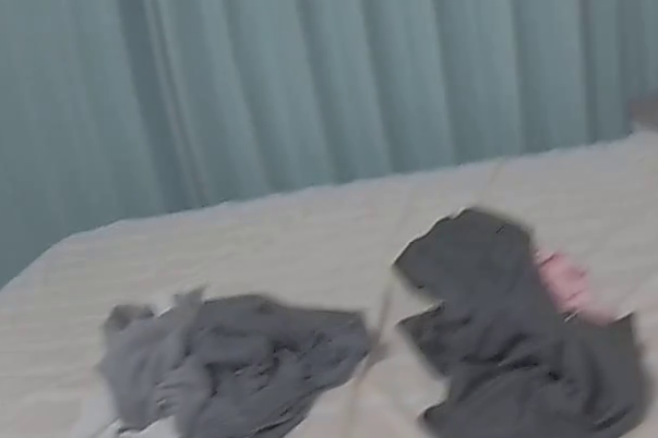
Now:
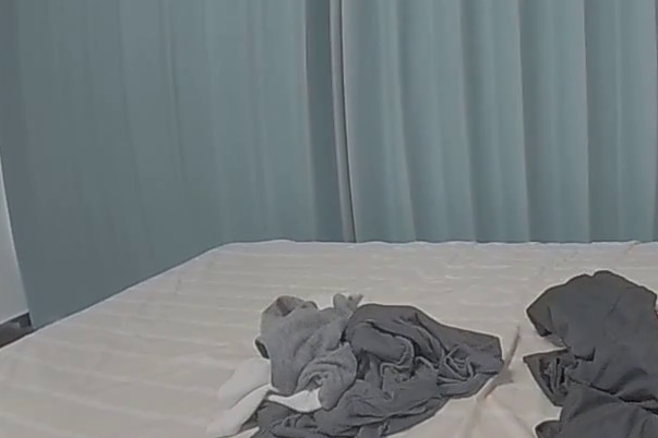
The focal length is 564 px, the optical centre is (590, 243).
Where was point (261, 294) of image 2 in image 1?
[103, 297]
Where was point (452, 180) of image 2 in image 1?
[298, 115]
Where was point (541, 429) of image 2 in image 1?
[427, 417]
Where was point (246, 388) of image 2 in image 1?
[96, 427]
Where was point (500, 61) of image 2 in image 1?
out of view
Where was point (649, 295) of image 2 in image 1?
[524, 234]
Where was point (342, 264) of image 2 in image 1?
[188, 239]
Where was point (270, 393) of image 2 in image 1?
[122, 431]
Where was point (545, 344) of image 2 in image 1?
[417, 304]
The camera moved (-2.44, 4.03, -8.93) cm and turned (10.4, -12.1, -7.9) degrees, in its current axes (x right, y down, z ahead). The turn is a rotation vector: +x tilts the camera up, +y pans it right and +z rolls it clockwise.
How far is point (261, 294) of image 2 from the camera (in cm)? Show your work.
Same point in image 1: (103, 297)
Lens distortion: too large to triangulate
Depth by eye ~ 107.7 cm
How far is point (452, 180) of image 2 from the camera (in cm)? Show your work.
Same point in image 1: (298, 115)
Lens distortion: too large to triangulate
Depth by eye ~ 174.3 cm
